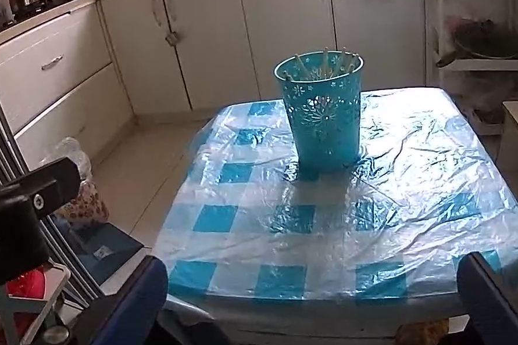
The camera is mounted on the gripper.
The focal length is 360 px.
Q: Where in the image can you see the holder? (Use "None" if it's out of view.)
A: column 322, row 119
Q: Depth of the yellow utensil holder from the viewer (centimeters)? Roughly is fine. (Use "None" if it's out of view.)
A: None
